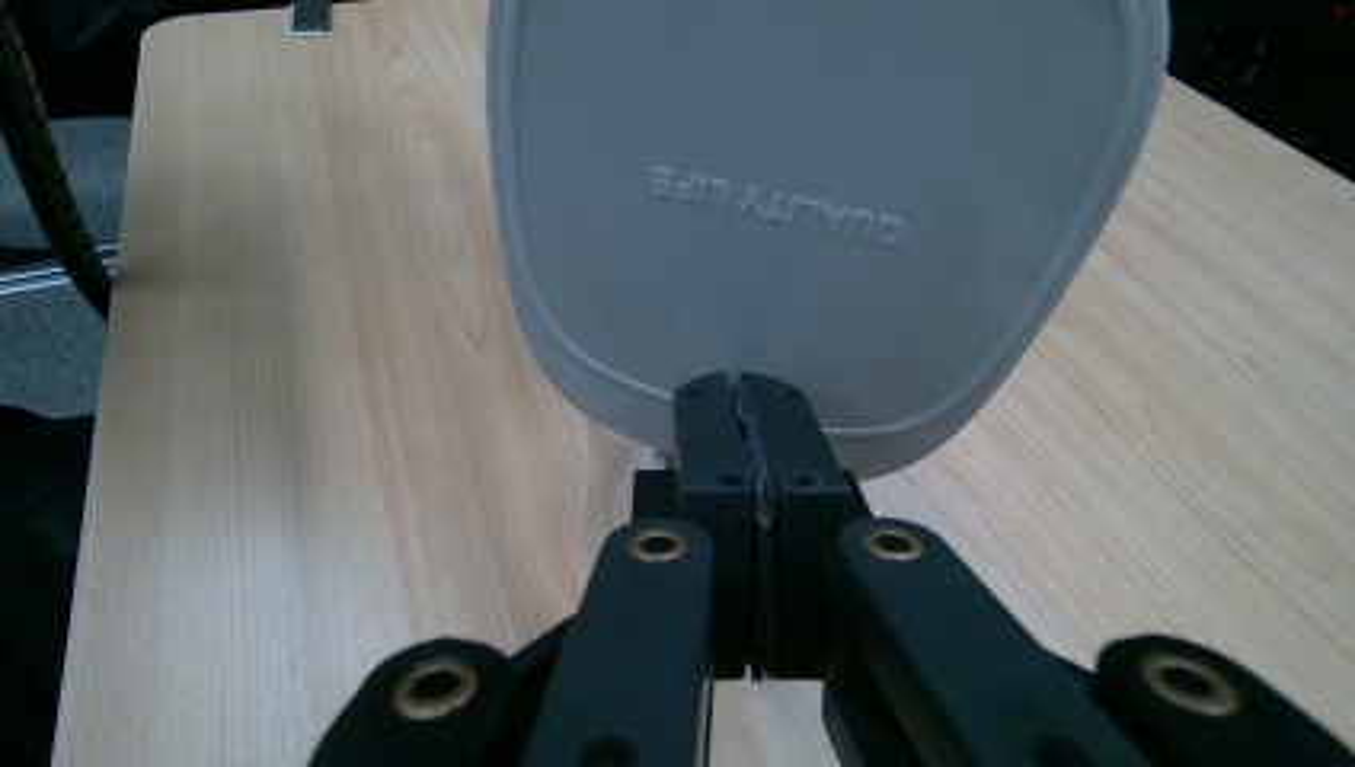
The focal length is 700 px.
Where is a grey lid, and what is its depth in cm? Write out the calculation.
Pixel: (816, 193)
Edges: (503, 239), (1094, 239)
Span in the image = 1094 - 503 = 591 px
True span ~ 8.3 cm
Depth = focal length * true span / span in the image = 700 * 8.3 / 591 = 9.8 cm
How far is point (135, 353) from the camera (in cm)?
24.4
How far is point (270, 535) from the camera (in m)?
0.20
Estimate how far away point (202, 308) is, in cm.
25.9
